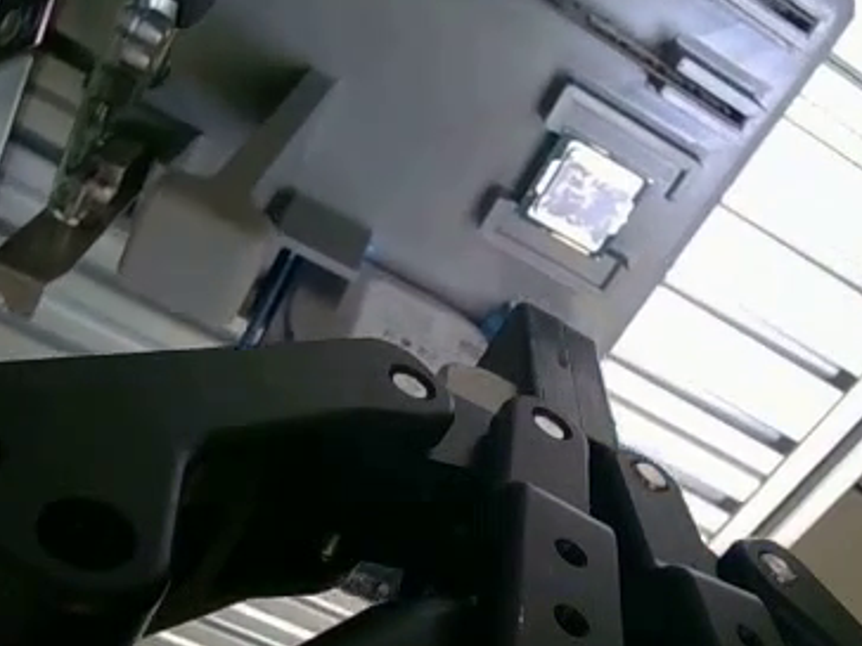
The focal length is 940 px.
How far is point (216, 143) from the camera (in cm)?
34.1
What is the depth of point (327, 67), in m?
0.327
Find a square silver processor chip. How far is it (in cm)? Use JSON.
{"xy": [583, 199], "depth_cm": 33.8}
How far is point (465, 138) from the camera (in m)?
0.339
